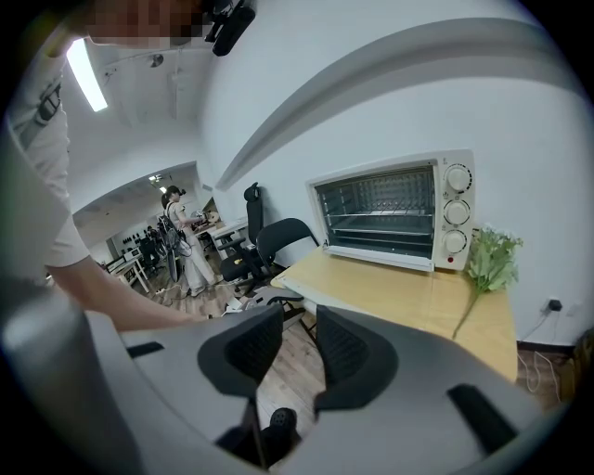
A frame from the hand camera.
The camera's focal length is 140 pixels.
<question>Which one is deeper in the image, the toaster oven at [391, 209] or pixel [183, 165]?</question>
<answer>Pixel [183, 165]</answer>
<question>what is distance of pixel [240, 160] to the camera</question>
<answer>About 143 cm</answer>
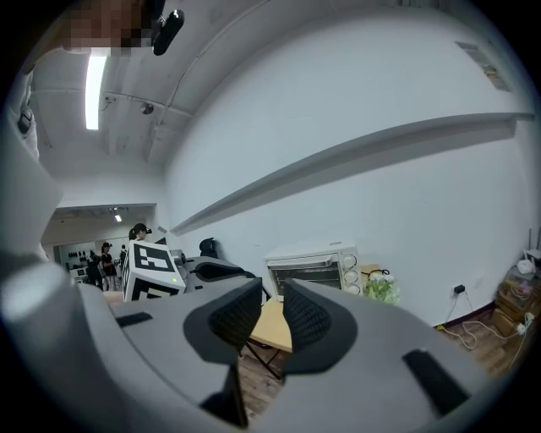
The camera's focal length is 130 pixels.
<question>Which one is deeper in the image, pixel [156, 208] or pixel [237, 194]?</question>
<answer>Pixel [156, 208]</answer>
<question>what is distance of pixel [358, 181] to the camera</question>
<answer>About 71 cm</answer>
